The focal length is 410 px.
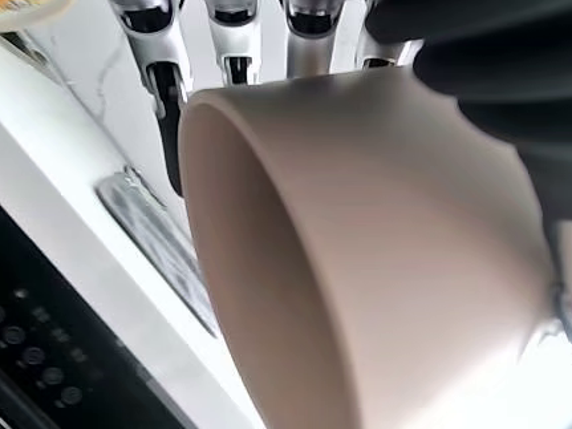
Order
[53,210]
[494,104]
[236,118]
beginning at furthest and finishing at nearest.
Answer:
1. [53,210]
2. [236,118]
3. [494,104]

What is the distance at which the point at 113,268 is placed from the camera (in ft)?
1.18

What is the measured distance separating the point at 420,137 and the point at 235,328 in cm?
10.1

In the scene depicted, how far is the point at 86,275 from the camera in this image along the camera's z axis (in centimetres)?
36.4

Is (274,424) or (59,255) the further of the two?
(59,255)

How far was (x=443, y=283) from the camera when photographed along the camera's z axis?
8.4 centimetres

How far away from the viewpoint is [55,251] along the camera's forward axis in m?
0.36

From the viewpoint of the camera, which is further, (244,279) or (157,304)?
(157,304)

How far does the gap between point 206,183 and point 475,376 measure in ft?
0.33

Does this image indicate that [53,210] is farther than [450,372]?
Yes

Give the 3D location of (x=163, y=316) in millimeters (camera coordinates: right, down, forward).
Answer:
(-107, 89, 370)

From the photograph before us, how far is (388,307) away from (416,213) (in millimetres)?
21

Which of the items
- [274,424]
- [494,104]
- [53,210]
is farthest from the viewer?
[53,210]

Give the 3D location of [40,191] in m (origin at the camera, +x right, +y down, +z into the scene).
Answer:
(-0.198, -0.019, 0.344)

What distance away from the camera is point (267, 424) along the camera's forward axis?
137mm

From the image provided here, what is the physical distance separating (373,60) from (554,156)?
0.09m

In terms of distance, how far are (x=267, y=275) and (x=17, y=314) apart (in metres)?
0.33

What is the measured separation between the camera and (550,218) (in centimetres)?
7.3

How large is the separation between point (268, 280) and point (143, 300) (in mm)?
242

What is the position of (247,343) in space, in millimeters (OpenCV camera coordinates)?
(-14, 47, 153)

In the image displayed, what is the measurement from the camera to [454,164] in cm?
9.0

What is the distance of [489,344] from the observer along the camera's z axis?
3.39 inches

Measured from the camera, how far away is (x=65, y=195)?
34.7 centimetres
